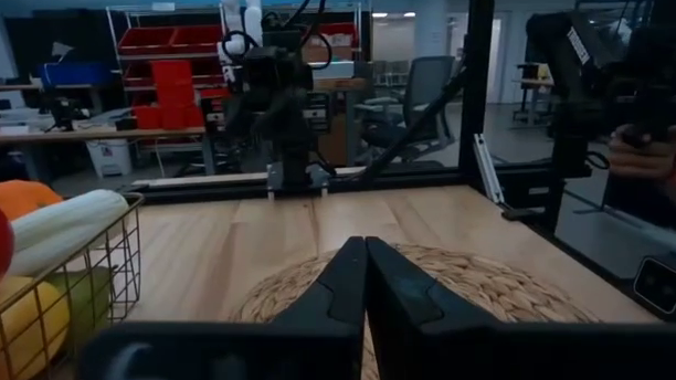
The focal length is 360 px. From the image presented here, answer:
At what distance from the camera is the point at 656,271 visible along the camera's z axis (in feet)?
1.18

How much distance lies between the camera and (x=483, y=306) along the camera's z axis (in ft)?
1.20

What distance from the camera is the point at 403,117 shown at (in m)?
3.24

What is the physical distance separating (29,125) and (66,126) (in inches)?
12.74

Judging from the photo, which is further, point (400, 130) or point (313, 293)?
point (400, 130)

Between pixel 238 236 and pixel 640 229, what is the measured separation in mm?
2850

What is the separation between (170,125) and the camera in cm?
212.2

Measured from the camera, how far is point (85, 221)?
1.078 feet

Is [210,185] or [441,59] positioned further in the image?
[441,59]

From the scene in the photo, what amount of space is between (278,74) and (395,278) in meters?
0.44

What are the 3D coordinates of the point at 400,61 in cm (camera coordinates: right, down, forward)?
(79.1, -162.8, 454.2)

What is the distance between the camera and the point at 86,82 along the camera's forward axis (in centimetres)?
413.3

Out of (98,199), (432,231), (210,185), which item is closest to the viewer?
(98,199)

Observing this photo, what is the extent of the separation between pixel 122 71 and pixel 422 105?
362.9 centimetres

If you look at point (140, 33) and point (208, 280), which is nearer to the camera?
point (208, 280)

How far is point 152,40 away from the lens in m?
4.18

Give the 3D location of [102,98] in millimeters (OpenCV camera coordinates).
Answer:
(-2860, -1106, 4298)

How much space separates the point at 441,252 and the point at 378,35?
4450 millimetres

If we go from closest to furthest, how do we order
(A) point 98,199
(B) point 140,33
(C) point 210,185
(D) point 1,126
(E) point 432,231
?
(A) point 98,199 → (E) point 432,231 → (C) point 210,185 → (D) point 1,126 → (B) point 140,33

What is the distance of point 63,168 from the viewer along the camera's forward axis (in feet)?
13.88

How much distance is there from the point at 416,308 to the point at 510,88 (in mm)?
5760

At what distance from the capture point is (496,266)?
43.4 centimetres

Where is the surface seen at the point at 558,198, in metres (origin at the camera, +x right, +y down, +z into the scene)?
(0.484, 0.018, 0.781)
